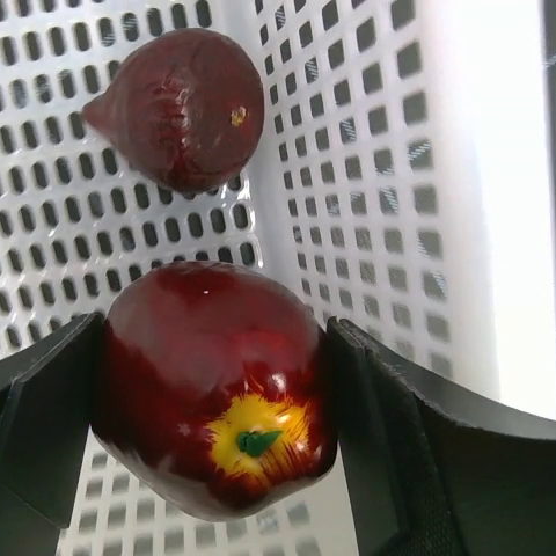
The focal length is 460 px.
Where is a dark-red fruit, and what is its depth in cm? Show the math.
Pixel: (181, 110)
Endpoints: (134, 166), (243, 51)
Size in pixels = √((243 − 134)² + (166 − 51)²) = 158 px
Real size ≈ 5.1 cm
Distance from the camera = focal length × real size / size in pixels = 460 × 5.1 / 158 = 14.8 cm
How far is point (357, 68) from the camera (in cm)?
12.4
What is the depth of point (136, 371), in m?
0.109
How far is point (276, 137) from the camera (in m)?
0.180
